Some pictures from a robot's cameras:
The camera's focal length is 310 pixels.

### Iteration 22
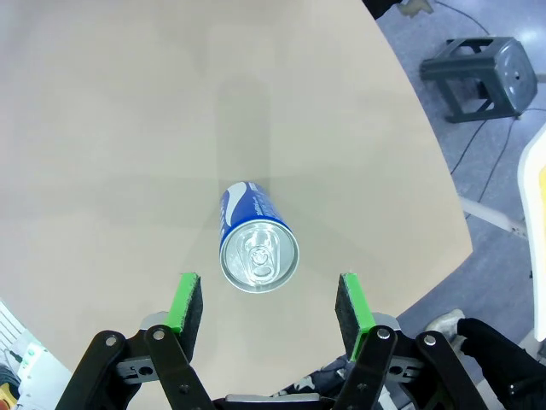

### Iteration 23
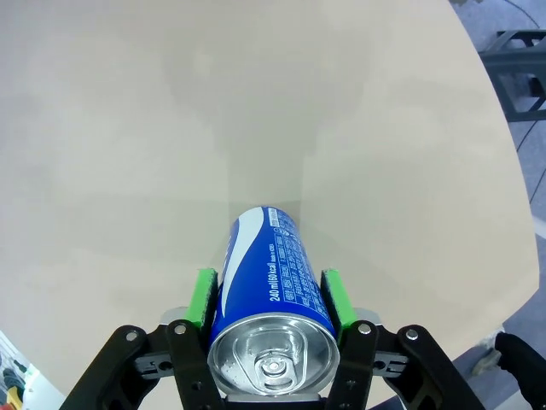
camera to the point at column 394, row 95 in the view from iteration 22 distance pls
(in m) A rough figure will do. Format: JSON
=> {"answer_m": 0.31}
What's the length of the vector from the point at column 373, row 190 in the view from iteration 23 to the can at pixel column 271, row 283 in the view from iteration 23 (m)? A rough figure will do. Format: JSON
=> {"answer_m": 0.14}
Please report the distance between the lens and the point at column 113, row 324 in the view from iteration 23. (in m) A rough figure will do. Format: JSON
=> {"answer_m": 0.26}
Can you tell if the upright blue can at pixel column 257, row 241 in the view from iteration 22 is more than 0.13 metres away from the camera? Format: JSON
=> {"answer": true}
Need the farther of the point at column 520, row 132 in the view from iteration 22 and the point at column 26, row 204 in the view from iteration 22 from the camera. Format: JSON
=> {"answer": "point at column 520, row 132 in the view from iteration 22"}
